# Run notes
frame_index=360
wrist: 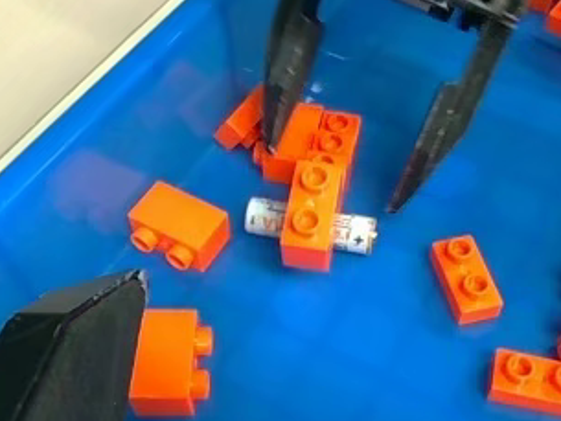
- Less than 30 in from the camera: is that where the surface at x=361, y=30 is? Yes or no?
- Yes
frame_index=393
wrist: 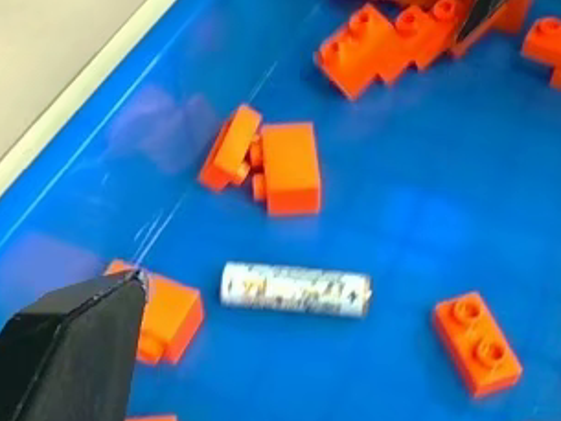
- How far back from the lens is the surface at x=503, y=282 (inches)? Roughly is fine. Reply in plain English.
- Looks like 9 in.
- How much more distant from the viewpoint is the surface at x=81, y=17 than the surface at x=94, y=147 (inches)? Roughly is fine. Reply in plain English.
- Something like 5 in.
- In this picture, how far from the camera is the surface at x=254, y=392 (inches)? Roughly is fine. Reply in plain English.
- Roughly 8 in from the viewpoint.
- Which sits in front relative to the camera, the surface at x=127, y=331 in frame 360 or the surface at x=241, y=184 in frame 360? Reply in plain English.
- Should be the surface at x=127, y=331 in frame 360.
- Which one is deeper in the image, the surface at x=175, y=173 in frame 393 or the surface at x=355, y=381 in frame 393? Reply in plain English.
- Looks like the surface at x=175, y=173 in frame 393.
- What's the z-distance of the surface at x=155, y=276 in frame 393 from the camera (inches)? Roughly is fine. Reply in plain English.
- 9 in, roughly.
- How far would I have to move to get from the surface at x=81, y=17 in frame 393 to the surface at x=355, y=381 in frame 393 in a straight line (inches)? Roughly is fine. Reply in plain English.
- Close to 8 in.
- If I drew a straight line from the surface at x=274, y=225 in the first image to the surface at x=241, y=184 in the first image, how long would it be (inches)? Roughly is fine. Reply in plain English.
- roughly 1 in
